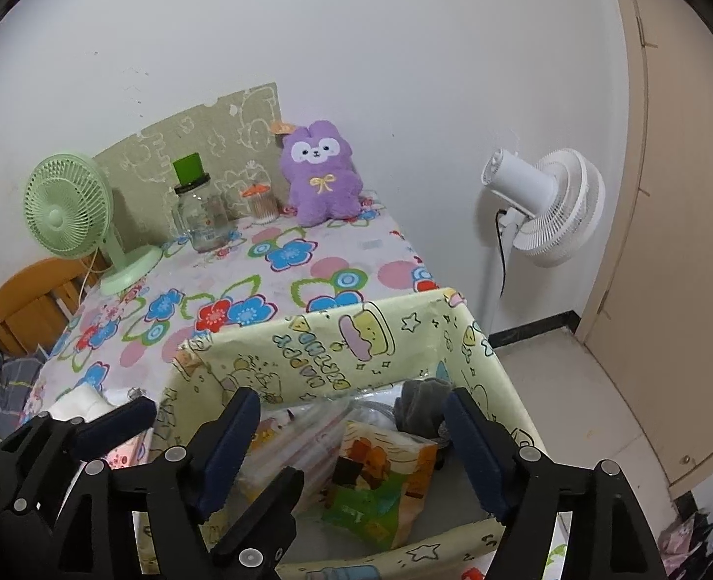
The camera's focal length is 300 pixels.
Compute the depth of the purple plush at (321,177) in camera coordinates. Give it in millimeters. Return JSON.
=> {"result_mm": 512}
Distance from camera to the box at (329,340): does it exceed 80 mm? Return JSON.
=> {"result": true}
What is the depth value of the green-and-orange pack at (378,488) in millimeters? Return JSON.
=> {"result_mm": 142}
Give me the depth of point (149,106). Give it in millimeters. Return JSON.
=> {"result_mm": 451}
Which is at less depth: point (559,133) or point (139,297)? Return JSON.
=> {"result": "point (139,297)"}
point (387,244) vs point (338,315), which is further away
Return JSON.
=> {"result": "point (387,244)"}
